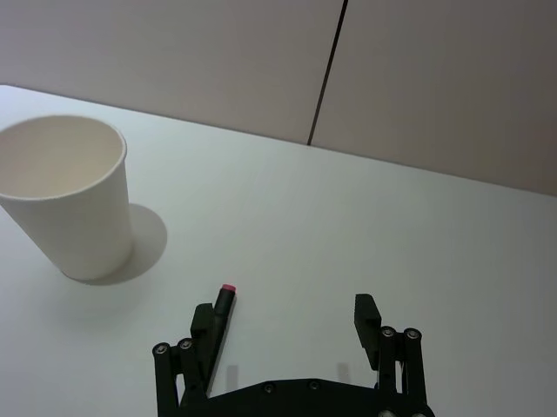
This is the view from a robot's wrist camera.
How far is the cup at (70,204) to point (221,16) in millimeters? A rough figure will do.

254 millimeters

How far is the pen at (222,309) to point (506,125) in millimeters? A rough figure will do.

375 millimeters

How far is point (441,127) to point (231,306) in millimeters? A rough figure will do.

318 millimeters

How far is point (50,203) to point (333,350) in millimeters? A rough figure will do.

255 millimeters

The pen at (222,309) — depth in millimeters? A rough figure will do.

300 millimeters

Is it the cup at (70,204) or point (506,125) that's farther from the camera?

Point (506,125)

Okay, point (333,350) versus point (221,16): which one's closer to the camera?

Point (333,350)

